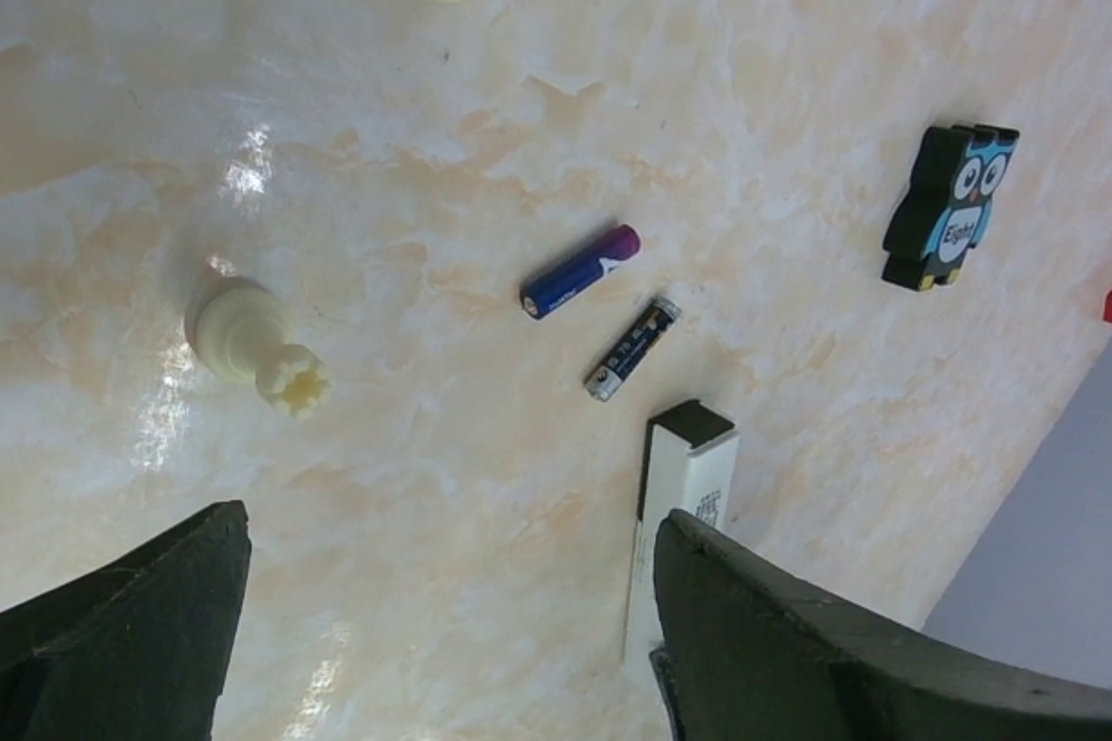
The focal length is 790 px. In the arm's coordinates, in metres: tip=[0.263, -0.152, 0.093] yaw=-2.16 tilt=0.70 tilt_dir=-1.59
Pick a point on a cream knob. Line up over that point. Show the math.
Cream knob: pixel (252, 337)
Where the gripper would land: (267, 377)
Error right in the picture ≈ -0.009 m
Error up in the picture ≈ 0.018 m
Picture right, in the arm's axes = (cos(yaw), sin(yaw)) = (cos(-2.16), sin(-2.16)) = (-0.556, -0.831)
Picture up, in the arm's axes = (-sin(yaw), cos(yaw)) = (0.831, -0.556)
Move = error right × picture right + error up × picture up = -0.009 × (-0.556, -0.831) + 0.018 × (0.831, -0.556) = (0.020, -0.003) m
New position = tip + move = (0.263, -0.152) + (0.020, -0.003) = (0.283, -0.155) m
Distance to move = √(0.020² + (-0.003)²) = 0.02022 m
Lined up to begin with (within 0.02 m)? 0.02022 ≥ 0.02, so no
